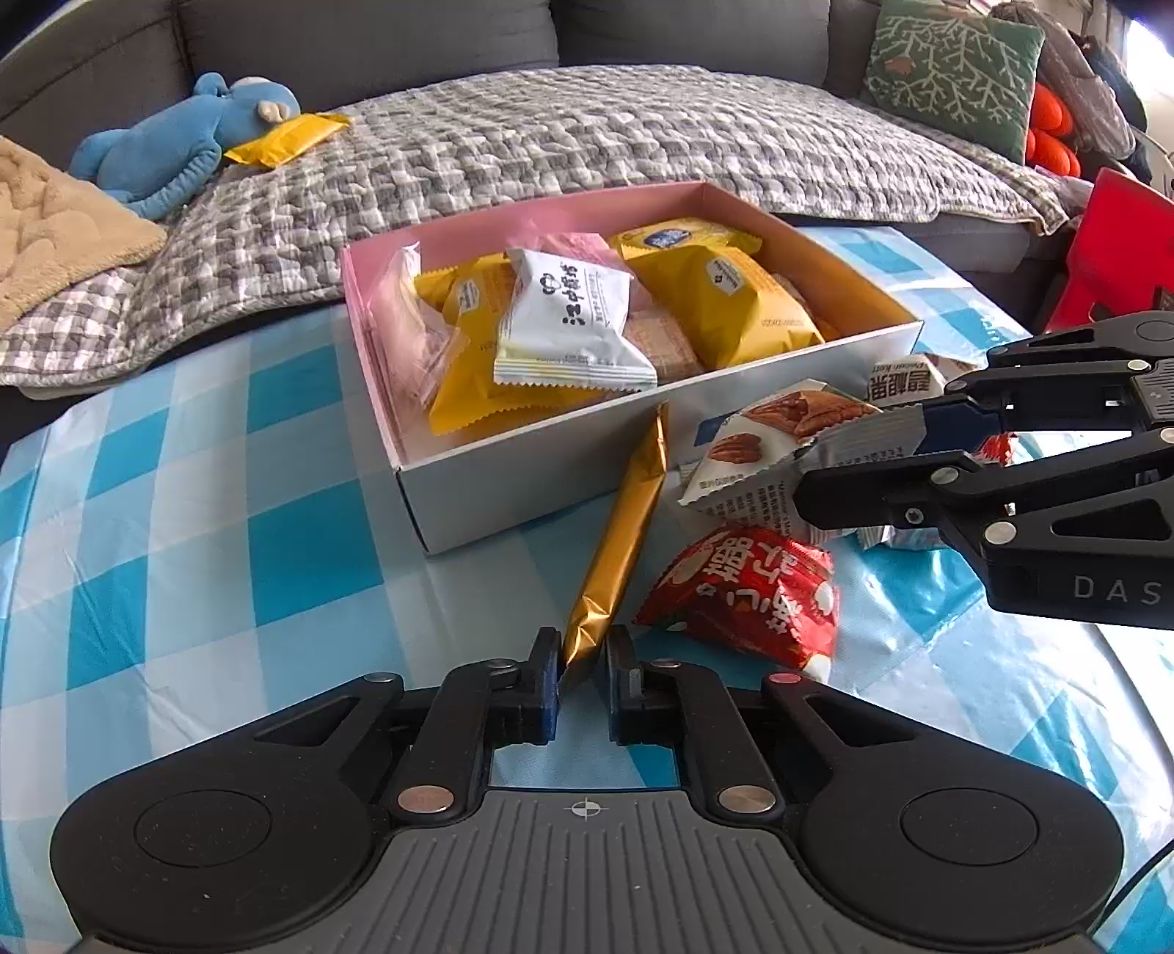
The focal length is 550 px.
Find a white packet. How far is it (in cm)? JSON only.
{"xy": [568, 329], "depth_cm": 20.2}
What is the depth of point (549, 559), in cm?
19.8
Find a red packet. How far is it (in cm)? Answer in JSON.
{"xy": [740, 587], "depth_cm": 15.1}
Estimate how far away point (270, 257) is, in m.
0.287
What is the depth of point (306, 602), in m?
0.184
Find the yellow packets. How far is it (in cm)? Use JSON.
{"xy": [734, 309], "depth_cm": 22.6}
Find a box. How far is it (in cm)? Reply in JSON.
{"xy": [513, 476], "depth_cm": 18.2}
